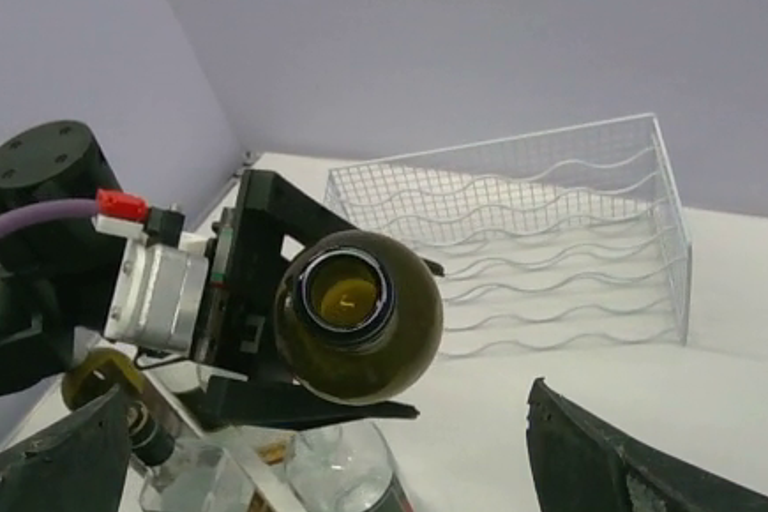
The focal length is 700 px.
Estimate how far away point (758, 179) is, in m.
0.767
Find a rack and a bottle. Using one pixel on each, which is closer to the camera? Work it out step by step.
Rack: at (555, 230), depth: about 86.5 cm
Bottle: at (359, 309), depth: about 28.6 cm
Comparison: 28.6 < 86.5
Closer: bottle
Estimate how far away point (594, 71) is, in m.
0.772
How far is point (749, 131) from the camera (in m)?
0.732
